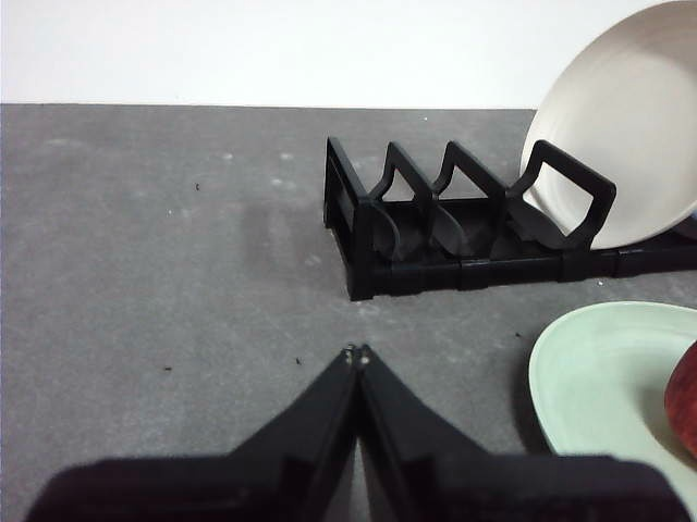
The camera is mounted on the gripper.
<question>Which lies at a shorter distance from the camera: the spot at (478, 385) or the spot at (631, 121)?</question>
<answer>The spot at (478, 385)</answer>
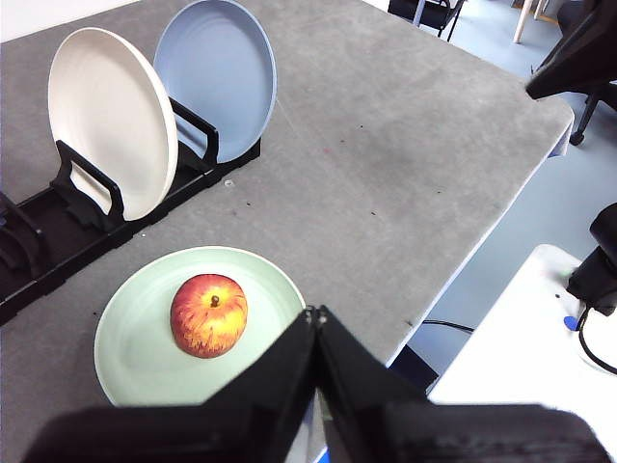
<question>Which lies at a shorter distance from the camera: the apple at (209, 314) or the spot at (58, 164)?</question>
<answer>The apple at (209, 314)</answer>
